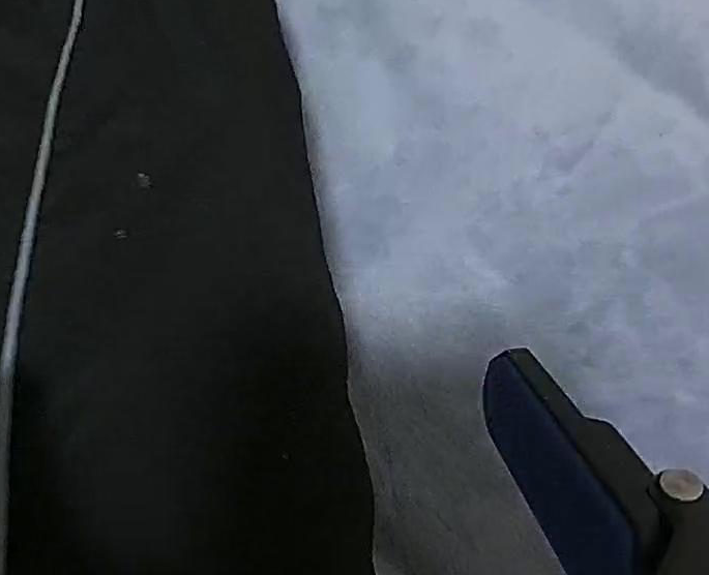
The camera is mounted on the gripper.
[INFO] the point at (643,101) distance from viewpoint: 0.257 metres
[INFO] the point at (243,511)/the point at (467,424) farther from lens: The point at (467,424)
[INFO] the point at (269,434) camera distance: 0.145 metres
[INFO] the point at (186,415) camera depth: 0.139 metres
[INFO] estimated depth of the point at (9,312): 0.139 metres
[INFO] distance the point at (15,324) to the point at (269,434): 0.067 metres
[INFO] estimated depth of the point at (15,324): 0.138 metres
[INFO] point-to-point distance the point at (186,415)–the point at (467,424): 0.089 metres
